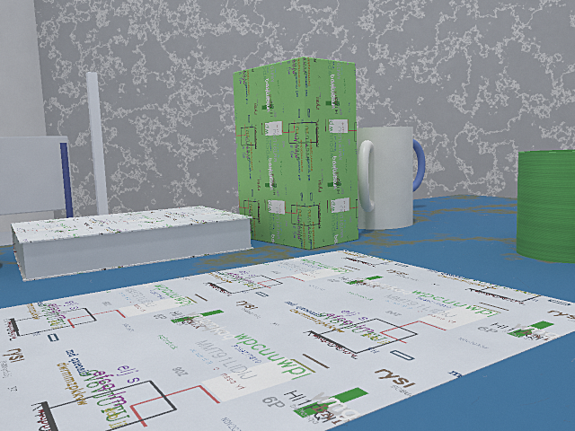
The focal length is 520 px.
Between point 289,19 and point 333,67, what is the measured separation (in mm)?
3671

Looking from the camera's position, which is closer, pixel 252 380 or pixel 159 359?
pixel 252 380

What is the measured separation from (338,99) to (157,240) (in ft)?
0.62

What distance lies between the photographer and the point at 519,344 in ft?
0.71

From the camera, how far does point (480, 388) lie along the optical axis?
0.18 m

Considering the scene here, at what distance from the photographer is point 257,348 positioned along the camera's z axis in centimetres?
22.2

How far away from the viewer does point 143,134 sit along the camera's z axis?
13.862 ft

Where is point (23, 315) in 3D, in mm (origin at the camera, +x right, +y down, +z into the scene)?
(-142, 54, 280)

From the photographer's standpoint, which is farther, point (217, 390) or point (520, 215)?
point (520, 215)

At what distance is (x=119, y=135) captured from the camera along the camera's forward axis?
14.009ft

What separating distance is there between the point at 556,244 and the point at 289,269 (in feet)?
0.61

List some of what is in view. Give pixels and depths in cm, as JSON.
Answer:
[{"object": "box", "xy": [297, 152], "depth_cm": 42.7}, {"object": "book", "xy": [125, 240], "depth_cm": 39.0}]

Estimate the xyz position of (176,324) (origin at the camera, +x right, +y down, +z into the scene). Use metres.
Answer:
(-0.055, 0.054, 0.257)

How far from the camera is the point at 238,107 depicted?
0.48m

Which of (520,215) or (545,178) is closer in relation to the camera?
(545,178)

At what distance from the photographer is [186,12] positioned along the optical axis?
4.01m

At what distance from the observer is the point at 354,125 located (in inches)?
17.93
